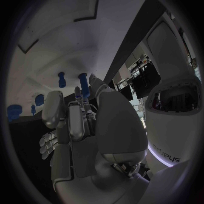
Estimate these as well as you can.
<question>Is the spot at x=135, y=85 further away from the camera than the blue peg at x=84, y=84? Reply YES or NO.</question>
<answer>YES</answer>
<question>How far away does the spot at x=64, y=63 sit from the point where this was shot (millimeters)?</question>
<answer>roughly 71 mm</answer>
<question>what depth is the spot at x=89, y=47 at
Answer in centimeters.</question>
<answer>roughly 7.3 cm</answer>
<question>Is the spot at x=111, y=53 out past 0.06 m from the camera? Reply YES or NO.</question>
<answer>YES</answer>
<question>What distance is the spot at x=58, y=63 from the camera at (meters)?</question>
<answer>roughly 0.064 m</answer>
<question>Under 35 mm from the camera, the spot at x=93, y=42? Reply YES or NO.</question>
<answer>NO</answer>
